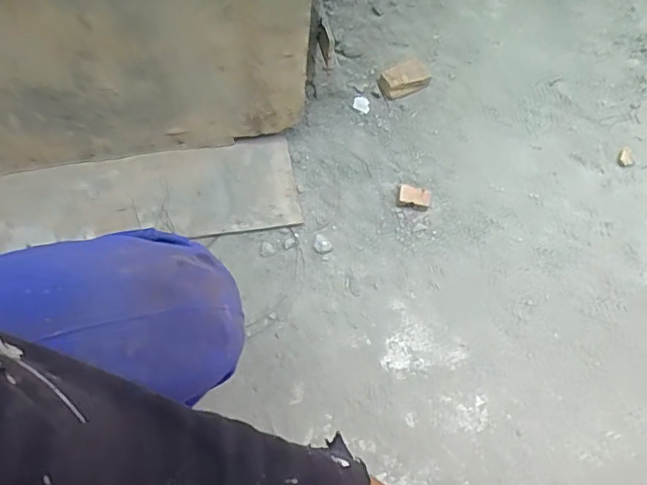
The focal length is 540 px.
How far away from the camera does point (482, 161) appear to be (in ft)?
3.080

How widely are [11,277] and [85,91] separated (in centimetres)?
46.3

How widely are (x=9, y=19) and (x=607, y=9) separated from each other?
1.125 m

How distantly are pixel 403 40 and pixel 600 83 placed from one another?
39.7 cm

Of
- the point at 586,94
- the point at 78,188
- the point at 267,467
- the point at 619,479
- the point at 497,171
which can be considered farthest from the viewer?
the point at 586,94

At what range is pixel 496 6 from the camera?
3.772 ft

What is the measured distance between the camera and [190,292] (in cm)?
37.6

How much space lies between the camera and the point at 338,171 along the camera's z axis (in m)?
0.911

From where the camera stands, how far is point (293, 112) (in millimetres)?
849

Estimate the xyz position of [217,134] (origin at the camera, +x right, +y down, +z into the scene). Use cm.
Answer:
(-16.8, -17.3, 85.4)

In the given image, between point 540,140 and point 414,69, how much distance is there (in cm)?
26.1

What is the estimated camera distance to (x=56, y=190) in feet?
2.705

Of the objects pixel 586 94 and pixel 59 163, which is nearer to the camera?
pixel 59 163

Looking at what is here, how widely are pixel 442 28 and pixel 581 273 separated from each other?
22.59 inches

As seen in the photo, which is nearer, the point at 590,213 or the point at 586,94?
the point at 590,213

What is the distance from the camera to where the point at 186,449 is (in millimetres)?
234

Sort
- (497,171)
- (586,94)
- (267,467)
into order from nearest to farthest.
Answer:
(267,467)
(497,171)
(586,94)

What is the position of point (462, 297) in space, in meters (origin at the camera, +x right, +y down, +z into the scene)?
(0.212, 0.084, 0.815)

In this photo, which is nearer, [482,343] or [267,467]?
[267,467]

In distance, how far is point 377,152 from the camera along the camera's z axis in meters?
0.938

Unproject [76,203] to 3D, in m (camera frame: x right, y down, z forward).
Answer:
(-0.377, -0.059, 0.820)

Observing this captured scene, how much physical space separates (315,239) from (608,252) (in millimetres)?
479

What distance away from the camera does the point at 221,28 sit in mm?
696
